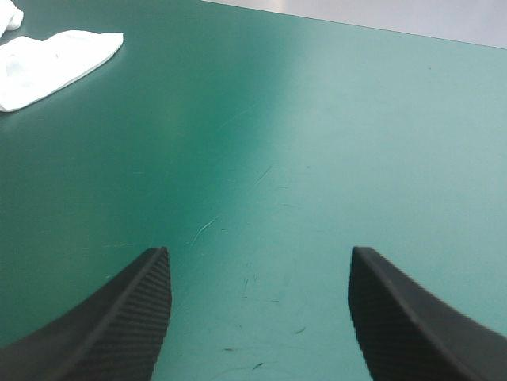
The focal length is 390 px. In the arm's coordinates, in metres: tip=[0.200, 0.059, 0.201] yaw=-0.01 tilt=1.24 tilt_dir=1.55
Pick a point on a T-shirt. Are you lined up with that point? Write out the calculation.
T-shirt: at (47, 59)
Spot straight below the gripper: below the picture
Error right in the picture ~ -0.237 m
Error up in the picture ~ 0.360 m
Picture right, in the arm's axes = (cos(yaw), sin(yaw)) = (cos(-0.01), sin(-0.01)) = (1.000, -0.010)
Picture up, in the arm's axes = (-sin(yaw), cos(yaw)) = (0.010, 1.000)
Move = error right * picture right + error up * picture up = -0.237 * (1.000, -0.010) + 0.360 * (0.010, 1.000) = (-0.233, 0.362) m
New position = tip + move = (0.200, 0.059) + (-0.233, 0.362) = (-0.033, 0.421) m
Distance to move = sqrt((-0.233)**2 + 0.362**2) = 0.431 m
Lined up (within 0.02 m)? 0.431 >= 0.02, so no
